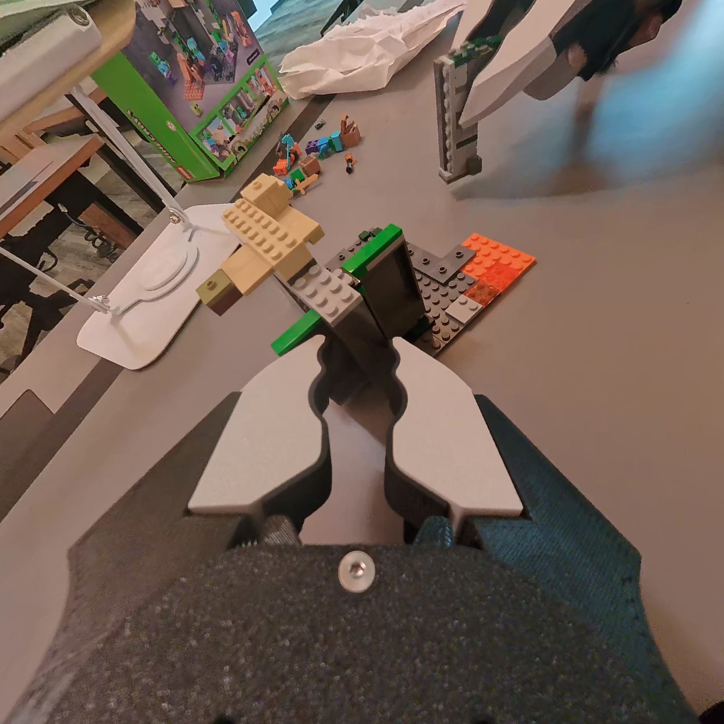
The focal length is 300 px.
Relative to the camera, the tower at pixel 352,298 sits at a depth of 12 cm.
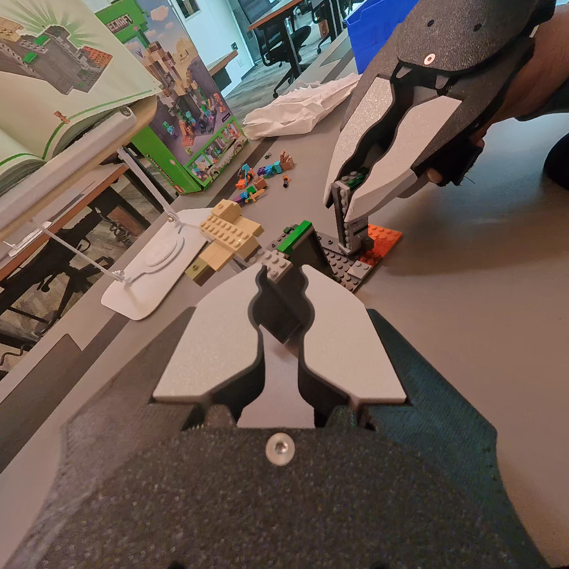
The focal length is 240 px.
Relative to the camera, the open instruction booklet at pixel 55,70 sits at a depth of 26 cm.
